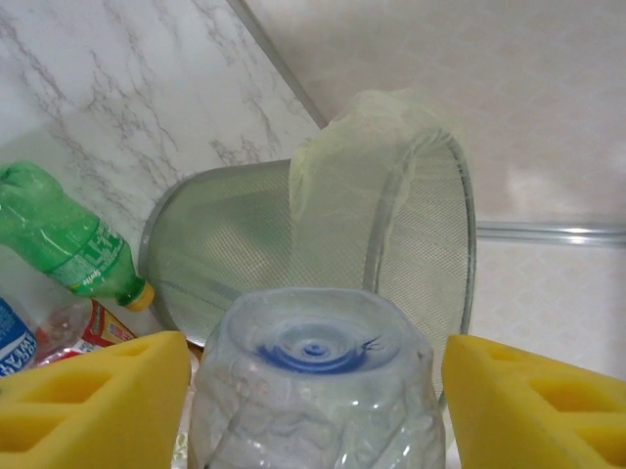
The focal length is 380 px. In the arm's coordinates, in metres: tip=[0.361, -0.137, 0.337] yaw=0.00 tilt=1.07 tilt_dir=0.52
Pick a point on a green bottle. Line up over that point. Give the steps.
Green bottle: at (62, 238)
Where the gripper would land: (315, 352)
Offset right in the image ≈ 0.058 m (measured parallel to the ground, though from here the point appears left of the landing spot)
Offset up in the image ≈ 0.010 m
Image right, in the arm's axes = (cos(yaw), sin(yaw)) = (cos(0.00), sin(0.00)) = (1.000, 0.000)
Image up, in the arm's axes = (-sin(yaw), cos(yaw)) = (0.000, 1.000)
Move = offset right × image right + offset up × image up = 0.058 × (1.000, 0.000) + 0.010 × (0.000, 1.000) = (0.058, 0.010) m
Goal = tip + move = (0.361, -0.137) + (0.058, 0.010) = (0.419, -0.127) m
Length of the move = √(0.058² + 0.010²) = 0.059 m
Lined up before the move (within 0.02 m)? 0.059 ≥ 0.02, so no
